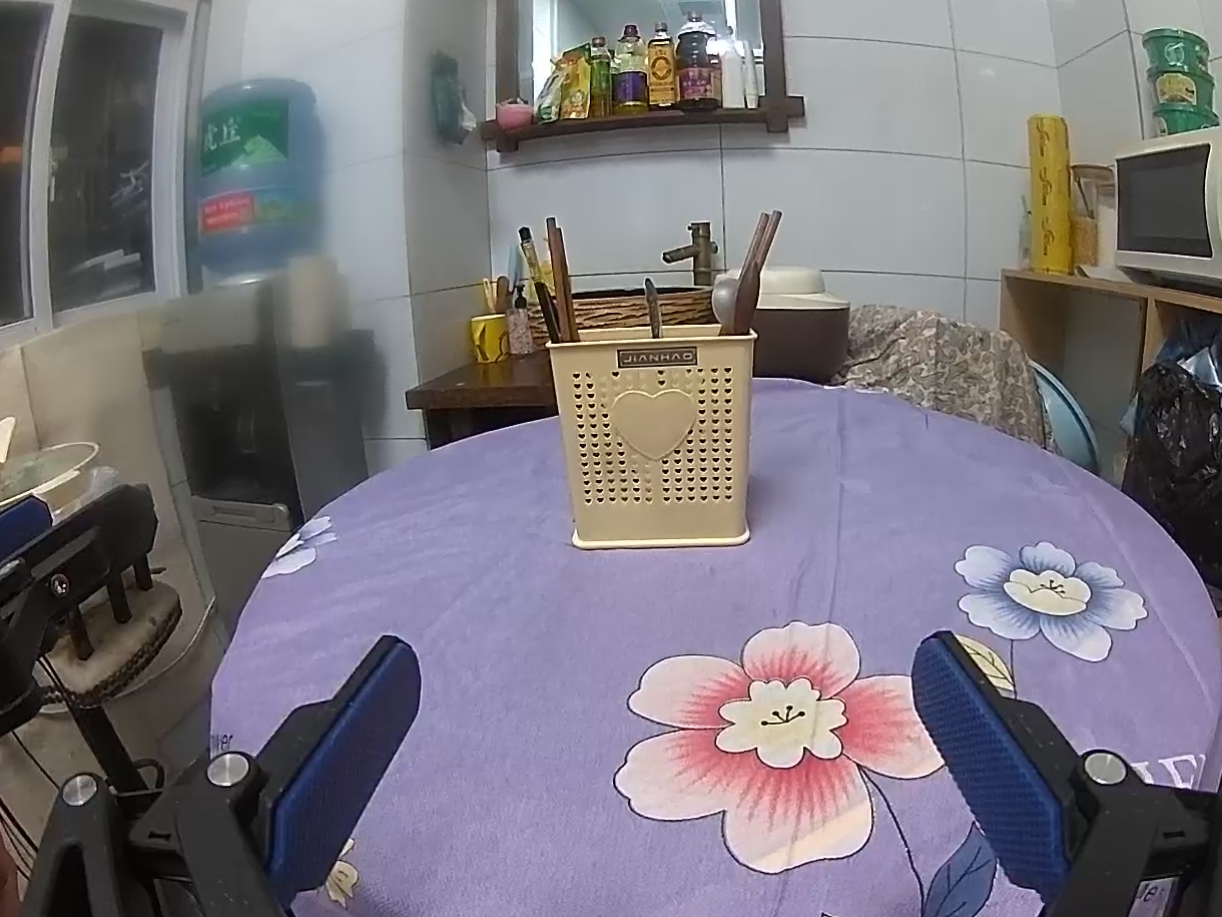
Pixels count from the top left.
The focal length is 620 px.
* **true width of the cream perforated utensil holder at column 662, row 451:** 5.1 in.
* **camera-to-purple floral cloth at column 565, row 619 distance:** 14.4 in.
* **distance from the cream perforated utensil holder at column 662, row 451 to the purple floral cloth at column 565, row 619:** 5.4 in.
